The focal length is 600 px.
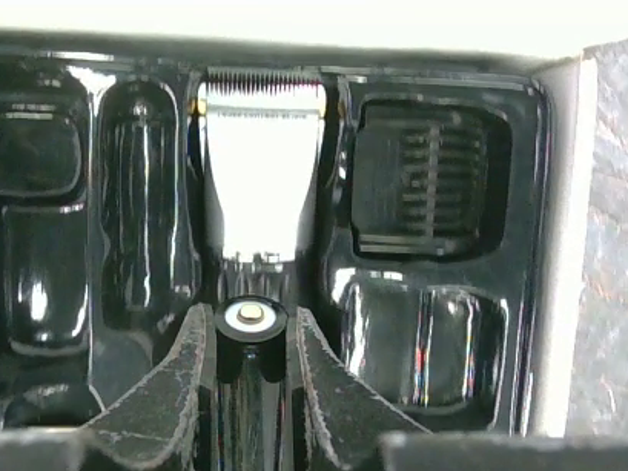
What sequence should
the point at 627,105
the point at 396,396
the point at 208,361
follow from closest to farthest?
the point at 208,361, the point at 396,396, the point at 627,105

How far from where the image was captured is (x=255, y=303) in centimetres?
14.3

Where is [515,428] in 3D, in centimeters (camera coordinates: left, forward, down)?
(-6.8, 20.9, 6.6)

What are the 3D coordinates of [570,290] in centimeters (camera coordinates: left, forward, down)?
(-8.2, 19.9, 1.8)

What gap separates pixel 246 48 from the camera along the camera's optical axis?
0.189 metres

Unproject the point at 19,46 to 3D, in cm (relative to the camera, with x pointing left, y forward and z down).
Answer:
(8.9, 17.4, -5.7)

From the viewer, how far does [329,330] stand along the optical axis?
0.674 ft

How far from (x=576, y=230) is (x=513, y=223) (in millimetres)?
19

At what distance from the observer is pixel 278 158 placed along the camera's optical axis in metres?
0.200

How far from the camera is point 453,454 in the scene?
0.039m

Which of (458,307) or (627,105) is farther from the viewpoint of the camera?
(627,105)

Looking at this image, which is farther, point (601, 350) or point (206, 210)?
point (601, 350)

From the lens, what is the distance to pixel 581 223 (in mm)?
197

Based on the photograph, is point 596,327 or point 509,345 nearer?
point 509,345

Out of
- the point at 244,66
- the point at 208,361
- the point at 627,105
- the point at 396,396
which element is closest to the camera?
the point at 208,361

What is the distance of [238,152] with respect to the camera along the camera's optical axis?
19.8 centimetres

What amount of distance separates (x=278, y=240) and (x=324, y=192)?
22 mm

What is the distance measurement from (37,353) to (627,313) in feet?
0.805

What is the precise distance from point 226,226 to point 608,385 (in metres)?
0.190

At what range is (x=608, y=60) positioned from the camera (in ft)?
0.836

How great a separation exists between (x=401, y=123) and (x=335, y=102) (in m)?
0.023

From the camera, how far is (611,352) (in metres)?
0.273

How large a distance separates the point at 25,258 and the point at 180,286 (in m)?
0.068
